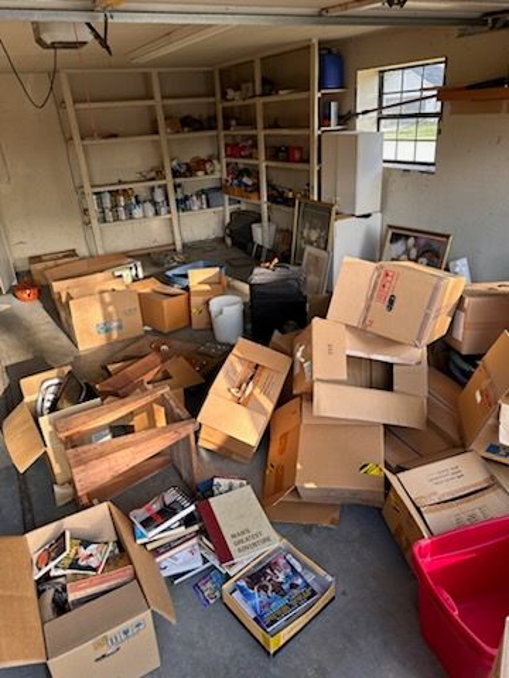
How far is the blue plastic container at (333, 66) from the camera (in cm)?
412.9
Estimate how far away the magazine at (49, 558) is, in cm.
173.7
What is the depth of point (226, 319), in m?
3.56
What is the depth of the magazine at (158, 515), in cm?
189.8
